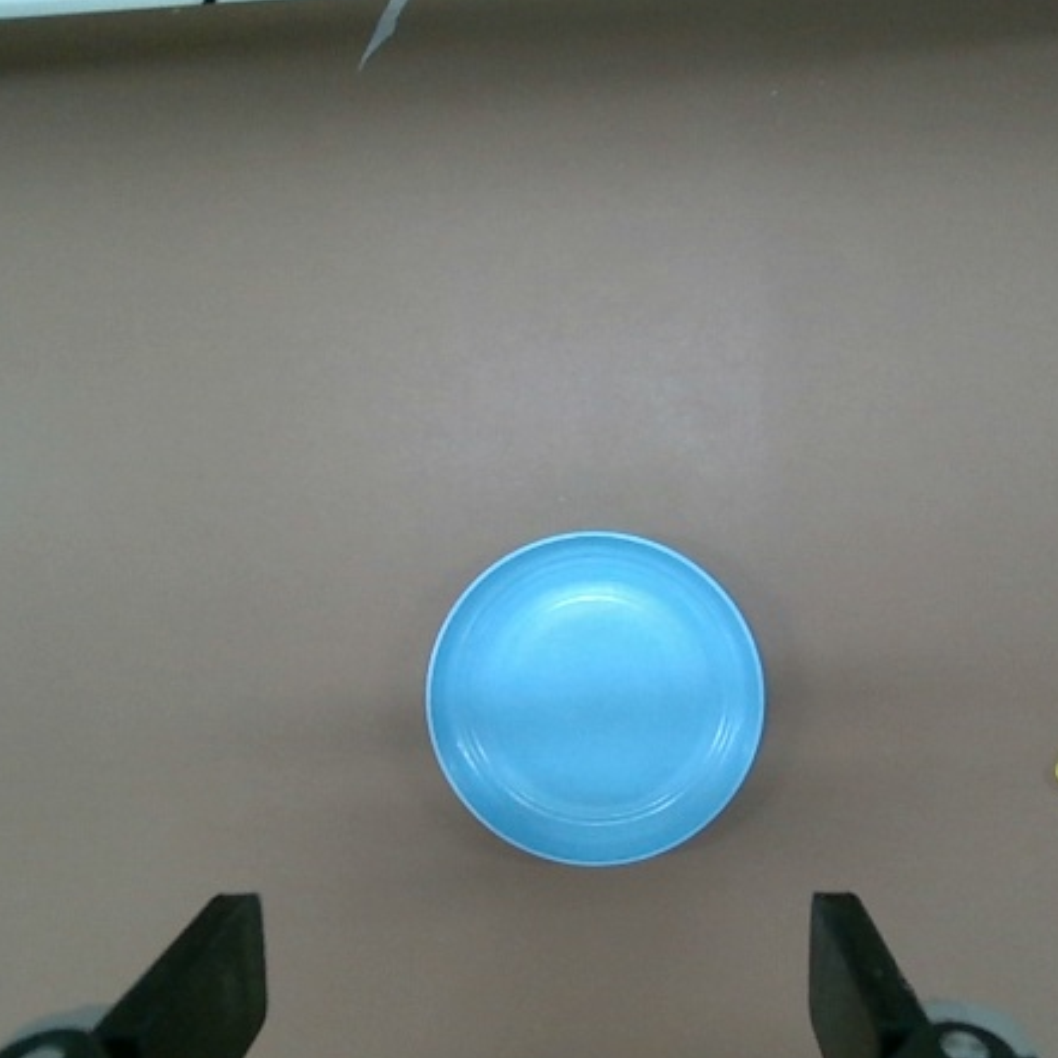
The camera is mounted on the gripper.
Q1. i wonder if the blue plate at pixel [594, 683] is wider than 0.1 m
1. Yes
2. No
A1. 1

